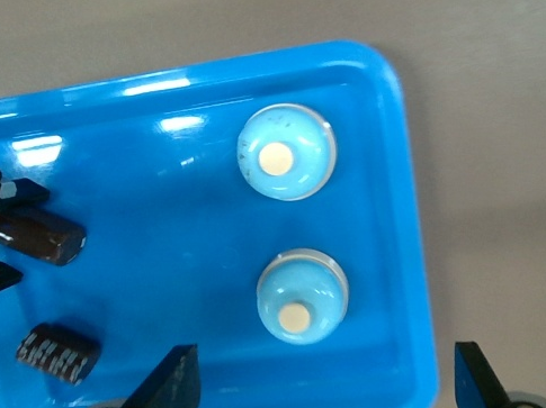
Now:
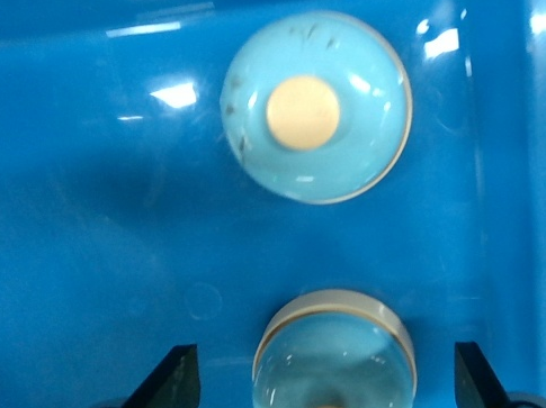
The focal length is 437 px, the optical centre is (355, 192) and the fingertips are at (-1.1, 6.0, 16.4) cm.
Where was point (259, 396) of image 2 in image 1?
[260, 301]
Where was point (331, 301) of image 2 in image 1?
[299, 253]
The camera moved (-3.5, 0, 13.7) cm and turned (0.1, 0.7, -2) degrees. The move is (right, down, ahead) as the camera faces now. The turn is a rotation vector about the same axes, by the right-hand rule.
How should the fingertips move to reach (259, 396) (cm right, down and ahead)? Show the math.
Same point in image 1: (260, 301)
Lens distortion: small
With the camera's turn undone = (260, 301) rotated by (-0.1, -0.7, 2) degrees = (251, 299)
Shift in y = 299 - 396 = -97 px
Pixels from centre = 299 - 192 = 107 px
Depth = (focal length · move down - pixels from centre · move ahead) / shift = (437 · 0 - 107 · 13.7) / (-97) = (0 - 1465.9) / (-97) = -1465.9 / (-97) = 15.1 cm
Right of the camera = (x - centre x) · depth / focal length = (259 - 355) · 15.1 / 437 = -3.3 cm
Down from the camera = (y - centre y) · depth / focal length = (396 - 192) · 15.1 / 437 = 7.0 cm
Offset = (right, down, depth) - fingertips = (-3.3, 7.0, 15.1) - (-1.1, 6.0, 16.4) = (-2.2, 1.0, -1.3) cm
Is that point where the fingertips would close? maybe
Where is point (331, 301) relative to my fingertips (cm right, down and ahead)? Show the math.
Same point in image 1: (299, 253)
Lens distortion: small
With the camera's turn undone = (299, 253) rotated by (-0.1, -0.7, 2) degrees = (291, 252)
Shift in y = 252 - 301 = -49 px
Pixels from centre = 252 - 192 = 60 px
Depth = (focal length · move down - pixels from centre · move ahead) / shift = (437 · 0 - 60 · 13.7) / (-49) = (0 - 822) / (-49) = -822 / (-49) = 16.8 cm
Right of the camera = (x - centre x) · depth / focal length = (331 - 355) · 16.8 / 437 = -0.9 cm
Down from the camera = (y - centre y) · depth / focal length = (301 - 192) · 16.8 / 437 = 4.2 cm
Offset = (right, down, depth) - fingertips = (-0.9, 4.2, 16.8) - (-1.1, 6.0, 16.4) = (0.2, -1.8, 0.4) cm
Is that point where the fingertips would close? maybe
